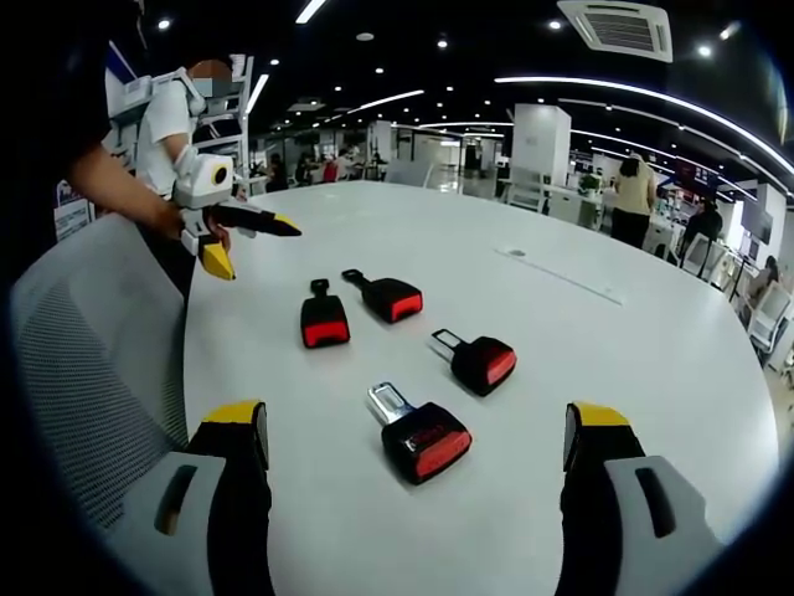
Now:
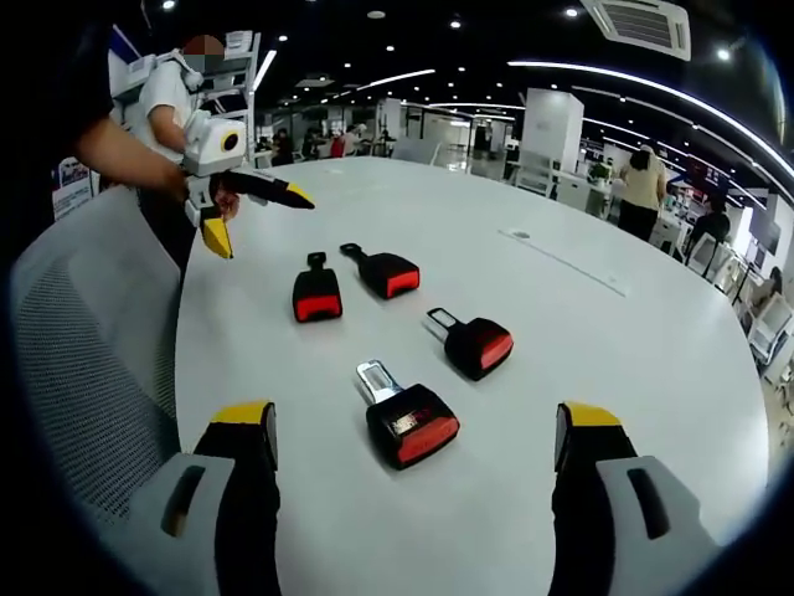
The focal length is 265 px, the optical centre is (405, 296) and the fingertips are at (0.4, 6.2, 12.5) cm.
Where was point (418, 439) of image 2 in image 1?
[433, 454]
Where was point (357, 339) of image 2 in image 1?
[366, 363]
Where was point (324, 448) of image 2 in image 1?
[341, 469]
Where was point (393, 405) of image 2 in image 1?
[408, 424]
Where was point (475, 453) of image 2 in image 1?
[486, 466]
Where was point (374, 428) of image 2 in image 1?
[389, 447]
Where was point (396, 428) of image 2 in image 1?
[412, 445]
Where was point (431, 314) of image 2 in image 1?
[435, 336]
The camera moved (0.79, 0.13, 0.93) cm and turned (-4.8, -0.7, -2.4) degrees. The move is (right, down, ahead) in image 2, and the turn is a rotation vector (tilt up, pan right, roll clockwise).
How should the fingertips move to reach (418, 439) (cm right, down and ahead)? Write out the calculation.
Match in image 1: (433, 454)
Lens distortion: too large to triangulate
Estimated depth: about 14.4 cm
Right of the camera: about 0.7 cm
Down from the camera: about 8.7 cm
From the fingertips = (right, down, depth) - fingertips = (0.7, 8.7, 14.4) - (0.4, 6.2, 12.5) = (0.3, 2.5, 1.9) cm
Between the fingers? no
